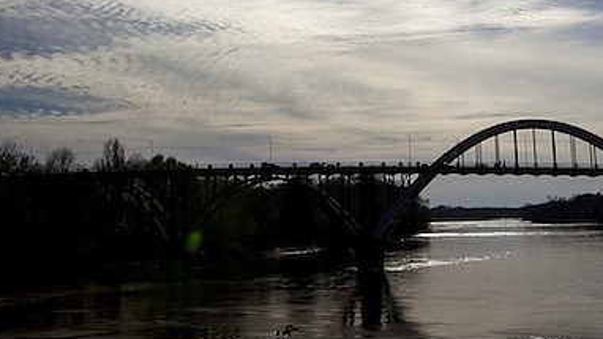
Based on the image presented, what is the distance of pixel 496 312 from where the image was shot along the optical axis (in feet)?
131

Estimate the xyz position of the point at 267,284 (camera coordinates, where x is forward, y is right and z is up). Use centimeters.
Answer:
(5945, -229, -785)

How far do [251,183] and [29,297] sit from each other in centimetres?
2992

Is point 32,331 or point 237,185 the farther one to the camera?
point 237,185

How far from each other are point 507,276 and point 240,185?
84.4 ft

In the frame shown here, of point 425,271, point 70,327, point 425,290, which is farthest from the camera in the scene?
point 425,271

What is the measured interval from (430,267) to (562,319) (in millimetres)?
41015

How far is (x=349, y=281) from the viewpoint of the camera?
63501mm

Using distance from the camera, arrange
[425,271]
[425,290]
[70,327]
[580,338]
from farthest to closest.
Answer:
[425,271] → [425,290] → [70,327] → [580,338]

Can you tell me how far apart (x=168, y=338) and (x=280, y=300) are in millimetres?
15408

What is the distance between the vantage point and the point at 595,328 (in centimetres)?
3366

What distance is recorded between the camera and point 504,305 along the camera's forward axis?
43715mm

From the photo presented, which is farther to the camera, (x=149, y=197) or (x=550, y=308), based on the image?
(x=149, y=197)

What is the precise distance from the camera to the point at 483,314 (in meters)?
39.5

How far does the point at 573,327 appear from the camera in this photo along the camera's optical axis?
34393mm

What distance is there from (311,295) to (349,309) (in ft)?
26.5

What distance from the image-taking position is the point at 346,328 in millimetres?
35996

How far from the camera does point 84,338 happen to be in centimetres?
3367

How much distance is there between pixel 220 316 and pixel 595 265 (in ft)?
145

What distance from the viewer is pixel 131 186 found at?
77.6 metres

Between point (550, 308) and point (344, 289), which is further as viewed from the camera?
point (344, 289)

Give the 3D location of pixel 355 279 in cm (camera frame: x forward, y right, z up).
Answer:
(6475, 408, -825)

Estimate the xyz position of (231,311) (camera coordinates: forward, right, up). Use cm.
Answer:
(4267, -340, -692)
